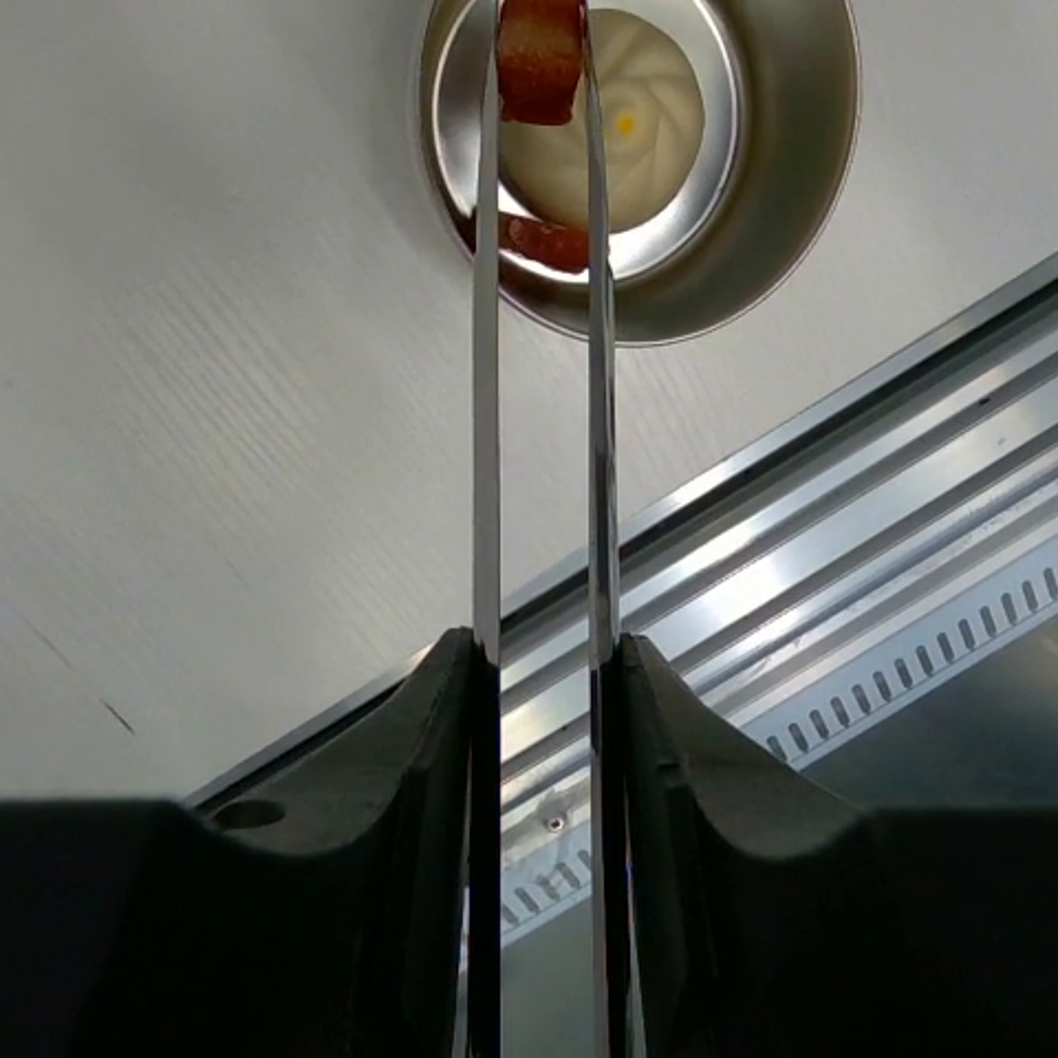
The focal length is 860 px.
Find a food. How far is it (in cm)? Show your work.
Location: (525, 82)
Endpoints: (499, 62), (583, 62)
Size in the image = 583 - 499 = 84 px
True size ~ 1.8 cm
Distance from the camera = focal length * true size / size in the image = 860 * 1.8 / 84 = 18.4 cm
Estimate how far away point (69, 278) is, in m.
0.254
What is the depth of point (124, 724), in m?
0.312
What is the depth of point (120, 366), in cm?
26.6
